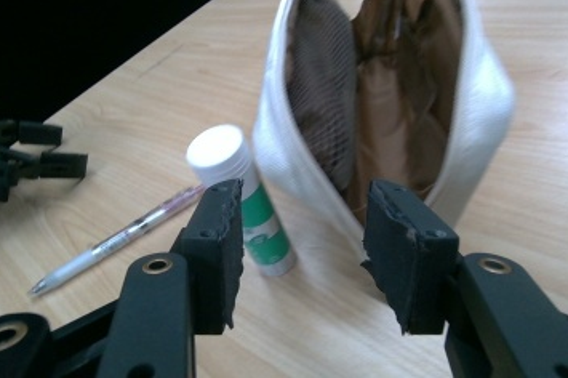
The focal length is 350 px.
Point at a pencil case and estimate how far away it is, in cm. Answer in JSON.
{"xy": [386, 103], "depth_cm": 27.8}
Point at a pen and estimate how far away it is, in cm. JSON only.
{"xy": [188, 196], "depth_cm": 26.7}
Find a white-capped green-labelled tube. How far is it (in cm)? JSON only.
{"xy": [218, 152], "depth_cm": 14.4}
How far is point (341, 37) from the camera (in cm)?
21.4
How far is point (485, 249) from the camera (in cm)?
18.3
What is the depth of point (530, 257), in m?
0.174
